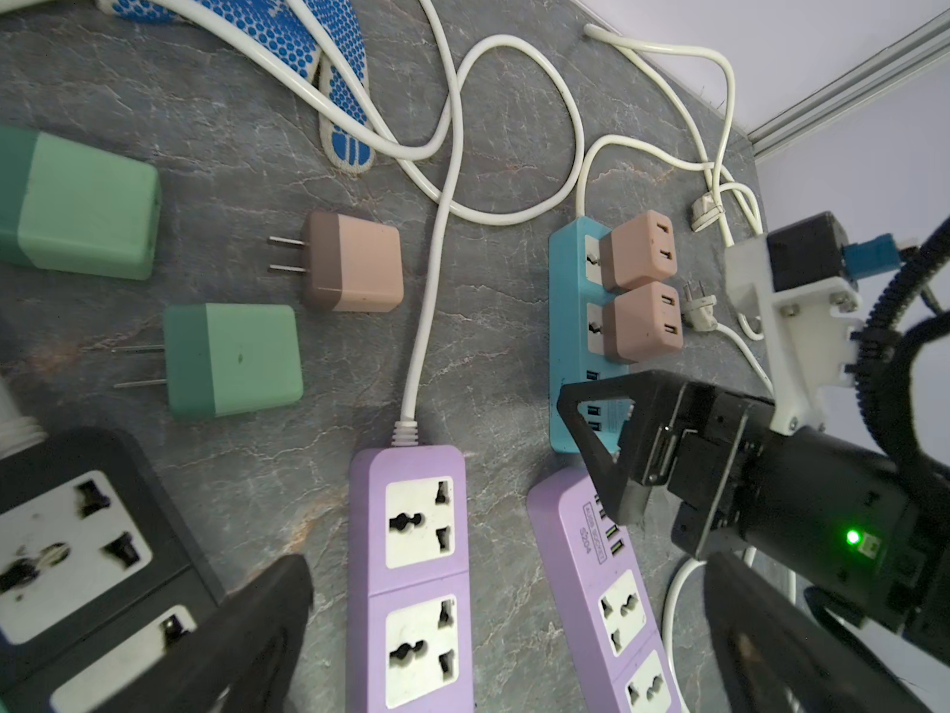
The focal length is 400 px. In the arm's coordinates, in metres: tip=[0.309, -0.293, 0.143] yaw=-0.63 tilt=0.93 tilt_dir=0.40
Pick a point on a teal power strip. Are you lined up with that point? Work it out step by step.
Teal power strip: pixel (580, 295)
Going straight down, the gripper lands at: (359, 535)
Error right in the image ≈ 0.134 m
Error up in the image ≈ 0.136 m
Image right, in the arm's axes = (cos(yaw), sin(yaw)) = (cos(-0.63), sin(-0.63)) = (0.808, -0.589)
Image up, in the arm's axes = (-sin(yaw), cos(yaw)) = (0.589, 0.808)
Move = error right × image right + error up × image up = 0.134 × (0.808, -0.589) + 0.136 × (0.589, 0.808) = (0.188, 0.031) m
Goal = tip + move = (0.309, -0.293) + (0.188, 0.031) = (0.497, -0.262) m
Length of the move = √(0.188² + 0.031²) = 0.191 m
Lined up (within 0.02 m)? 0.191 ≥ 0.02, so no
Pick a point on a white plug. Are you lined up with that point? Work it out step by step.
White plug: pixel (699, 305)
Going straight down, the gripper lands at: (359, 535)
Error right in the image ≈ 0.292 m
Error up in the image ≈ 0.166 m
Image right, in the arm's axes = (cos(yaw), sin(yaw)) = (cos(-0.63), sin(-0.63)) = (0.808, -0.589)
Image up, in the arm's axes = (-sin(yaw), cos(yaw)) = (0.589, 0.808)
Move = error right × image right + error up × image up = 0.292 × (0.808, -0.589) + 0.166 × (0.589, 0.808) = (0.334, -0.038) m
Goal = tip + move = (0.309, -0.293) + (0.334, -0.038) = (0.643, -0.331) m
Length of the move = √(0.334² + (-0.038)²) = 0.336 m
Lined up (within 0.02 m)? 0.336 ≥ 0.02, so no
